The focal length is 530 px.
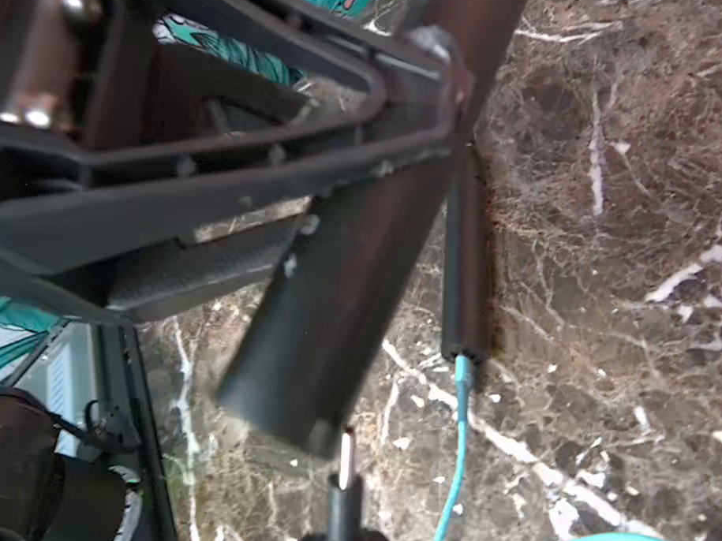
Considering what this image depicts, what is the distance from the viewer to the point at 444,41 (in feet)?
0.327

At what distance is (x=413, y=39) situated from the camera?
0.100 metres

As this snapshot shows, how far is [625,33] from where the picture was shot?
338 mm

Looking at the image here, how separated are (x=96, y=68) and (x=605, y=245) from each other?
25.9 centimetres

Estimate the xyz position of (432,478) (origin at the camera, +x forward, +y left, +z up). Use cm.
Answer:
(27.7, -3.6, -9.9)

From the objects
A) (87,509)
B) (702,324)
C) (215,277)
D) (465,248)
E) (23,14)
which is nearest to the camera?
(23,14)

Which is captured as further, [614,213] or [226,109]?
[614,213]

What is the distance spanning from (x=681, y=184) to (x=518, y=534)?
0.177 meters

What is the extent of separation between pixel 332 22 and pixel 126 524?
0.372 metres

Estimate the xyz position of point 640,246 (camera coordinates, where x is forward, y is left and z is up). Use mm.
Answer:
(272, -138, 12)

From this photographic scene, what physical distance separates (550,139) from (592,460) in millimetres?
180

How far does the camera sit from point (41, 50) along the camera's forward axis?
0.083 m

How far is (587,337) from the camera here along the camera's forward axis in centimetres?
26.6

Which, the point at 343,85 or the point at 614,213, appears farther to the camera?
the point at 614,213

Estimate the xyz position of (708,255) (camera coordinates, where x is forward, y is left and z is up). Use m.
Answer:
(0.252, -0.159, 0.007)

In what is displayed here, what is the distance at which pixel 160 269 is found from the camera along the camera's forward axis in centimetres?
11.9

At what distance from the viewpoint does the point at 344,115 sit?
93 mm

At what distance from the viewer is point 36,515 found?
31.6 centimetres

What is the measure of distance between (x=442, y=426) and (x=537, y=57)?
245mm

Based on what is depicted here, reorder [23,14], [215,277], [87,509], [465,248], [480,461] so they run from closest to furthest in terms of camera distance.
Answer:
[23,14]
[215,277]
[480,461]
[465,248]
[87,509]

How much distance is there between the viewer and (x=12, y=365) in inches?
25.07

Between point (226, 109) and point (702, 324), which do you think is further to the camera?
point (702, 324)

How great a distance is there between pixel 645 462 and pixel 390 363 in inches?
5.49
